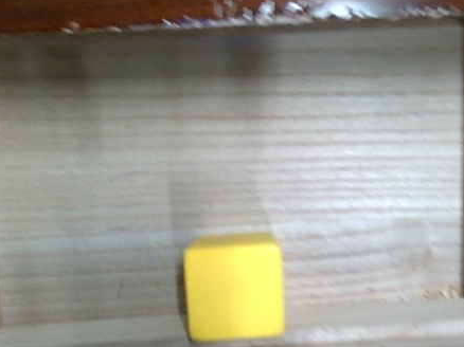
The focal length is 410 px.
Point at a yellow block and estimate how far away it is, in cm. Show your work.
Location: (233, 270)
Edges: (185, 290), (281, 283)
Size in pixels = √((281 - 185)² + (290 - 283)²) = 96 px
True size ≈ 4.8 cm
Depth = focal length · true size / size in pixels = 410 · 4.8 / 96 = 20.5 cm
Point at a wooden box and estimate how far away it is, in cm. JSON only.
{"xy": [387, 147], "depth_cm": 25.2}
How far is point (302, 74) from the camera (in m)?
0.244
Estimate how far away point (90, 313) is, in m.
0.250
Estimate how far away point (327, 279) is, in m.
0.257
